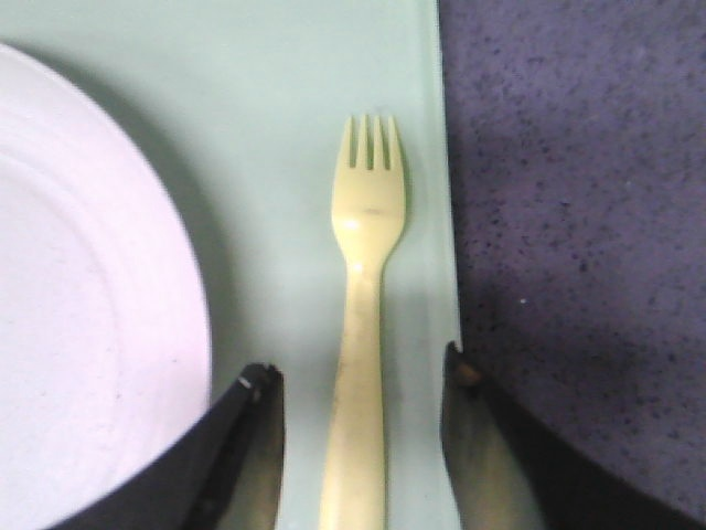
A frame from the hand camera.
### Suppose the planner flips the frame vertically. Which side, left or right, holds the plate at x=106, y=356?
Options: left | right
left

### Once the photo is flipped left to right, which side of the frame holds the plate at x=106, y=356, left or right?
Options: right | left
right

